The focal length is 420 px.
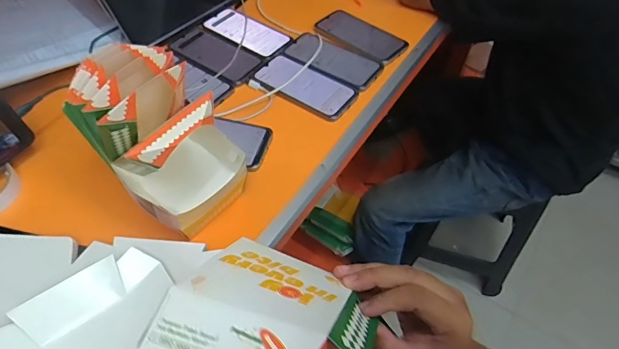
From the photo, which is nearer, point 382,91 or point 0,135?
point 0,135

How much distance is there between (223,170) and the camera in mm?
542

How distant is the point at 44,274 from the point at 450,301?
43.4cm

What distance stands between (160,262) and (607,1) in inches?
33.87

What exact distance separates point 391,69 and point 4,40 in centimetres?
61.5

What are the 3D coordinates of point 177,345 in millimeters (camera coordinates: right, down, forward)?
(-76, 98, 243)

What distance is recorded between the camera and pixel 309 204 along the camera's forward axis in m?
0.593

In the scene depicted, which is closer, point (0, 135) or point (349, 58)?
point (0, 135)

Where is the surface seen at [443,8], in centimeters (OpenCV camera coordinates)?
(27.3, -33.8, 86.2)

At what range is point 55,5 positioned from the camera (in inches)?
28.56

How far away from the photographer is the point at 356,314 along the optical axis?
318mm

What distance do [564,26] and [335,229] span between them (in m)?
0.699

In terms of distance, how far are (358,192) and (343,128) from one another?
0.580 m

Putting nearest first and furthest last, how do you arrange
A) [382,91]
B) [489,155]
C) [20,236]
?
[20,236], [382,91], [489,155]

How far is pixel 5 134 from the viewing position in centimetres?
56.0

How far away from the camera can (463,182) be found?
3.290 ft

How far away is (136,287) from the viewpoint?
46.2cm

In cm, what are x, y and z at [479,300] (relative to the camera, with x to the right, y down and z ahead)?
(59.7, 44.2, 148.4)

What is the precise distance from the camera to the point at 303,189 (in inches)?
23.15

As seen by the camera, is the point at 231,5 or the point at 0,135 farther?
the point at 231,5

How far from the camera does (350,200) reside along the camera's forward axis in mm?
1196

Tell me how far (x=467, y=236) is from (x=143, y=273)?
1469 millimetres

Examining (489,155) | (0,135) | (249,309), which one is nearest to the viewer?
(249,309)
